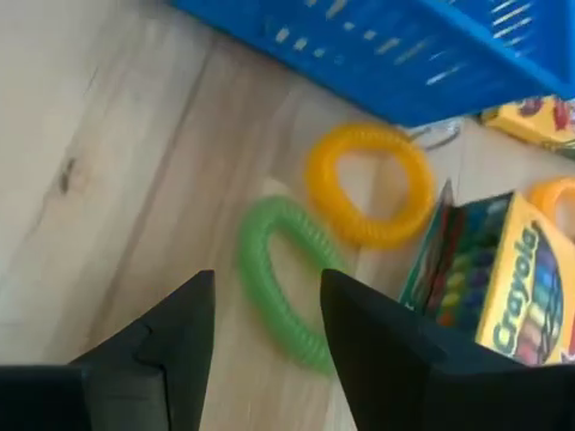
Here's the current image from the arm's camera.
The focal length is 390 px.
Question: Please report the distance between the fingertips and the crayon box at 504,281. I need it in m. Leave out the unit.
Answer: 0.085

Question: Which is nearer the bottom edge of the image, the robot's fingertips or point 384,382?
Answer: point 384,382

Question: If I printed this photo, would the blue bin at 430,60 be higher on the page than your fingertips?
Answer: yes

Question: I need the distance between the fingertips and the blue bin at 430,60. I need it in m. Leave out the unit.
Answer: 0.089

